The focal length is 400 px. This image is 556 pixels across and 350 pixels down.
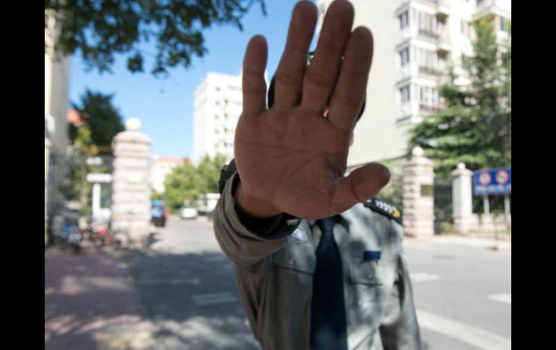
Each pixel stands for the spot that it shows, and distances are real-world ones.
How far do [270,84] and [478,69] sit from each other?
2091 centimetres

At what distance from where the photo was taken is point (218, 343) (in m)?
4.02

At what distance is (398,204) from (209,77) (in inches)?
515

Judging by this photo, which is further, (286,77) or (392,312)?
(392,312)

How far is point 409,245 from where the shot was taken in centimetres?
1290

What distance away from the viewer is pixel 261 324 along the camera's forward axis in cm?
146

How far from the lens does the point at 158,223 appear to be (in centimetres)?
2108

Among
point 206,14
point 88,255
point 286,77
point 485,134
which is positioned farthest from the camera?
point 485,134

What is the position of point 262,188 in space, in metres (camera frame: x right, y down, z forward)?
(-0.04, 0.04, 1.04)

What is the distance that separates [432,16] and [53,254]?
23.3 m

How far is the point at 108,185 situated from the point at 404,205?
13597 millimetres

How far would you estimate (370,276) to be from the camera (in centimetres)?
152

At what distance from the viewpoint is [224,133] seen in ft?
8.90

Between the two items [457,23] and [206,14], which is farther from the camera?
[457,23]

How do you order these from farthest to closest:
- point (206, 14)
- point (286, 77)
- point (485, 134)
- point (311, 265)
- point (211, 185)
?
point (211, 185) → point (485, 134) → point (206, 14) → point (311, 265) → point (286, 77)

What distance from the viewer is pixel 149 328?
14.5 feet

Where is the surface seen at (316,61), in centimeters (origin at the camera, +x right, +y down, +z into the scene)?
(9, -26, 92)

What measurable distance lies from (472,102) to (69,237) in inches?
733

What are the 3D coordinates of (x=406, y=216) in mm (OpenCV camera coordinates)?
(4954, 1582, 15312)

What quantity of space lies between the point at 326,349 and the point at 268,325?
0.21 m

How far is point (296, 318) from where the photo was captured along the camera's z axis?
136cm

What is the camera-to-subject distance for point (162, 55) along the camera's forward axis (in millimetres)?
4746

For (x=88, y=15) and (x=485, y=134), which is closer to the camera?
(x=88, y=15)
